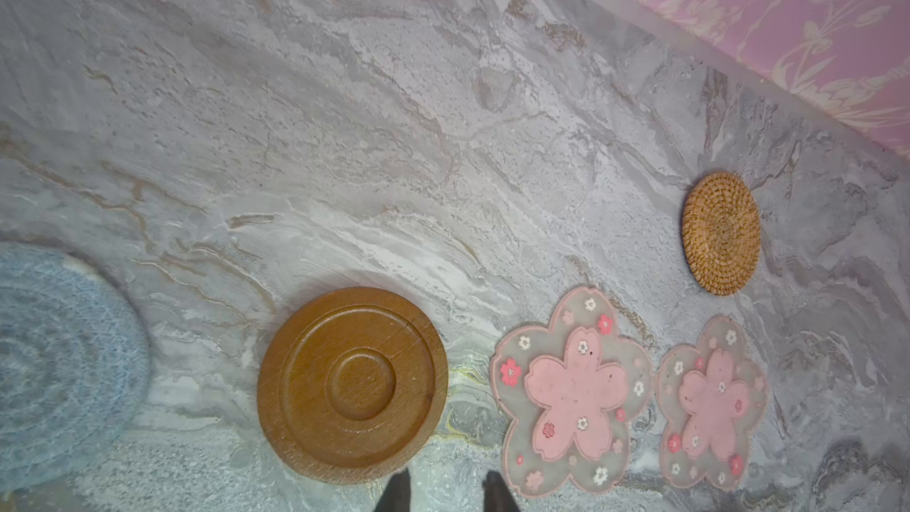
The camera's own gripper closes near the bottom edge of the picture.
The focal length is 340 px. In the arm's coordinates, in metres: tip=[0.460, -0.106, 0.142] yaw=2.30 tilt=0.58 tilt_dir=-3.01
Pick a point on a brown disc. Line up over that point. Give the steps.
Brown disc: pixel (351, 392)
Spot straight below the gripper: (374, 384)
Gap right in the image ≈ -0.013 m
Gap up in the image ≈ -0.004 m
Image right, in the arm's axes = (cos(yaw), sin(yaw)) = (cos(2.30), sin(2.30)) = (-0.666, 0.746)
Image up, in the arm's axes = (-sin(yaw), cos(yaw)) = (-0.746, -0.666)
Move = gap right × image right + gap up × image up = -0.013 × (-0.666, 0.746) + (-0.004) × (-0.746, -0.666) = (0.012, -0.007) m
Target = tip + move = (0.460, -0.106) + (0.012, -0.007) = (0.472, -0.113) m
Length of the move = √(0.012² + (-0.007)²) = 0.014 m
Lined up to begin with (within 0.02 m)? 0.014 < 0.02, so yes
